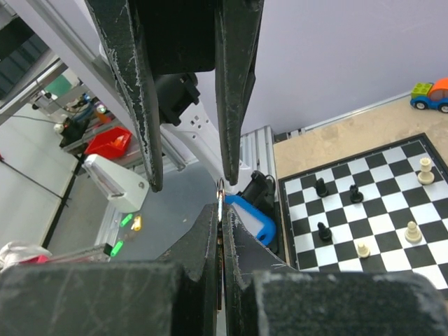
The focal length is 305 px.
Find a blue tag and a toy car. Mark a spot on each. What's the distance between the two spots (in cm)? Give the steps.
Blue tag: at (250, 218), depth ≈ 59.7 cm
Toy car: at (440, 93), depth ≈ 62.9 cm
Difference across the image ≈ 47.6 cm
Depth difference = 62.9 − 59.7 = 3.2 cm
Distance = √(difference across the image² + depth difference²) = √(47.6² + 3.2²) = 47.7 cm
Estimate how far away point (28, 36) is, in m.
0.961
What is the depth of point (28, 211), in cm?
248.8
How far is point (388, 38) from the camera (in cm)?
68.1
